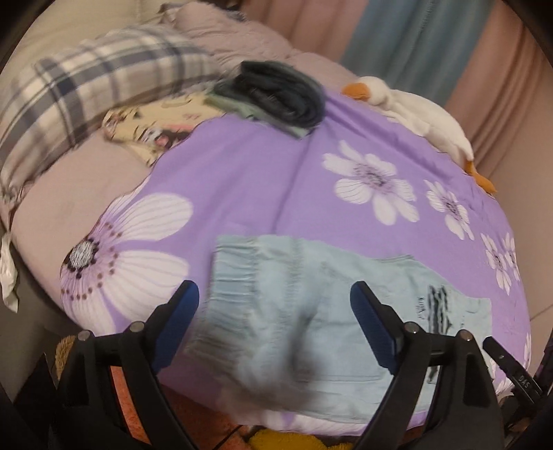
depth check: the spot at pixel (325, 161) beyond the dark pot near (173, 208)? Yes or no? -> This image doesn't seem to have a dark pot in it.
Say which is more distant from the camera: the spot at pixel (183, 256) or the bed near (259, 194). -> The bed near (259, 194).
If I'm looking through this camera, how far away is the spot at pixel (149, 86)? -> Approx. 305 mm.
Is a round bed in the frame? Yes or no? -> No.
